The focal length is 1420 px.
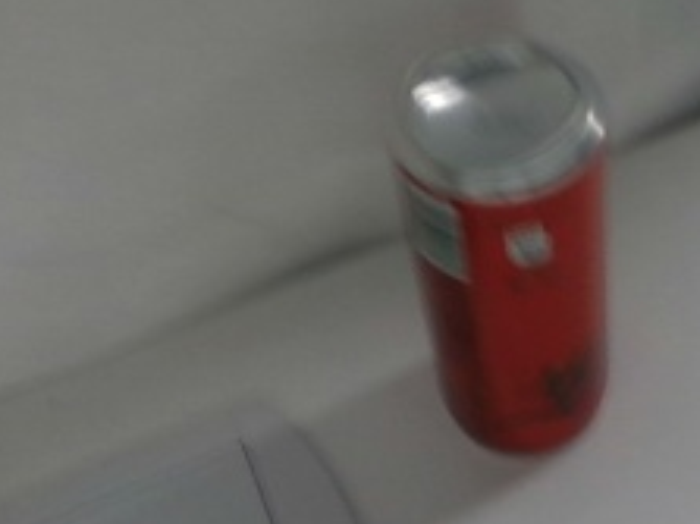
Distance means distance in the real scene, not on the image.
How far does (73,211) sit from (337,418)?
11.7 centimetres

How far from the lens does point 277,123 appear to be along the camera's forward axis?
44.2cm

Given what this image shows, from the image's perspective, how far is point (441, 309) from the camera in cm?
41.7

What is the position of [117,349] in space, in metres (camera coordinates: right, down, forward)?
(-0.080, 0.031, 0.508)

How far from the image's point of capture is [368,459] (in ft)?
1.585

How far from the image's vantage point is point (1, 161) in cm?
41.0

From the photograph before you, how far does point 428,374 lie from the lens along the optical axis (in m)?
0.495

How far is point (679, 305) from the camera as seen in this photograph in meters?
0.491

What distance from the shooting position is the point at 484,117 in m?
0.369

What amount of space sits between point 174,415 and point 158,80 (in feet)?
0.453

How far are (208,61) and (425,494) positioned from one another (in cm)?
16.3

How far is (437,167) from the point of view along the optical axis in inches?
14.19

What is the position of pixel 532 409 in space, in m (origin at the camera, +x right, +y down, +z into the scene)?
(0.058, 0.047, 0.449)

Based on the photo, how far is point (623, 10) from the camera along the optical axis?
0.462 metres

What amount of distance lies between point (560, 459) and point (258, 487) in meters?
0.101

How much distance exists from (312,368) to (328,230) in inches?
1.91

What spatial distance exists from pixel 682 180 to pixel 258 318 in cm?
16.2

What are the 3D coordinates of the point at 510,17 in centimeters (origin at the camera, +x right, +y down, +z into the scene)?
(5.0, -7.7, 44.1)
